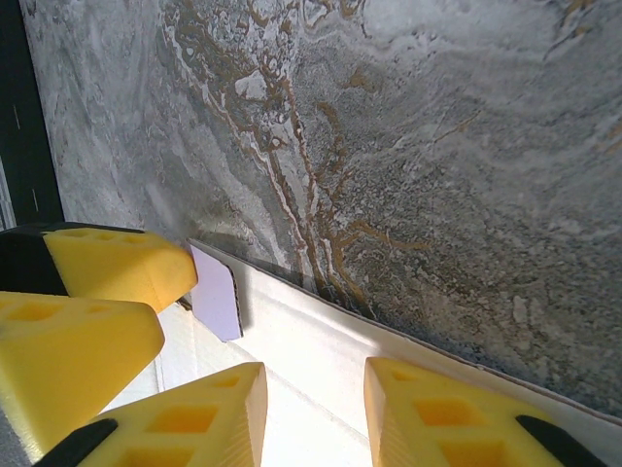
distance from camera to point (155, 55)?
The camera is 6.3 inches from point (155, 55).
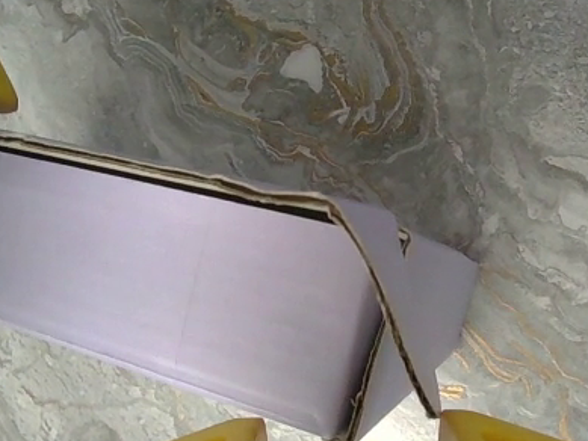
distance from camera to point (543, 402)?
The camera is 8.8 inches from point (543, 402).
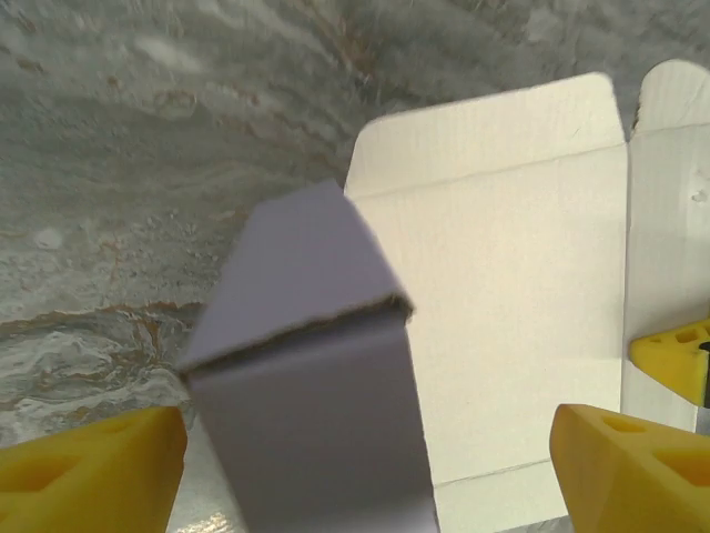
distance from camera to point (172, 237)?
The camera is 9.1 inches from point (172, 237).
